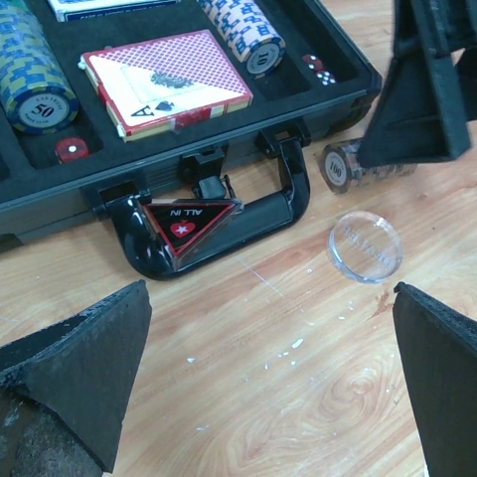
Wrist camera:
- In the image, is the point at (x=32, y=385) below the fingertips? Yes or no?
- Yes
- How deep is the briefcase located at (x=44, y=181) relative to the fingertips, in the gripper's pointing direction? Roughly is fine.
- 9 cm
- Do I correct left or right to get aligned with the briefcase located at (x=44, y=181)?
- Left
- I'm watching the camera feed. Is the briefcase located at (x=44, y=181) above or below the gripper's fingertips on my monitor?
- Above
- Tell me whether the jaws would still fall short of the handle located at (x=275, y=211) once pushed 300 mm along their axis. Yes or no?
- No
